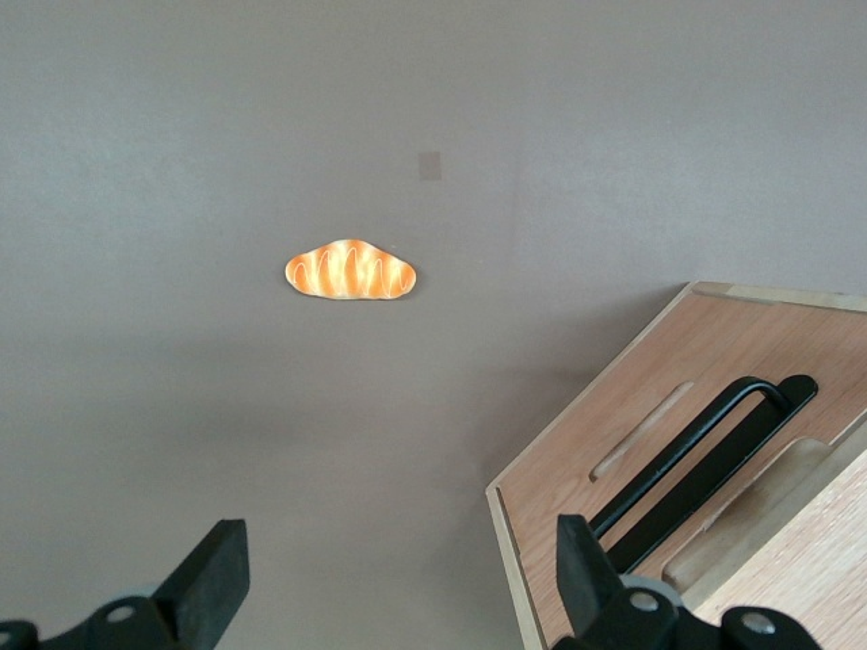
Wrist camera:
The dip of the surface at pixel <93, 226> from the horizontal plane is 0°.
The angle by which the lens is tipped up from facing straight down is 8°.
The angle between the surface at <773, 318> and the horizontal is 89°.
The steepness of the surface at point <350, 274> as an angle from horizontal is 7°.
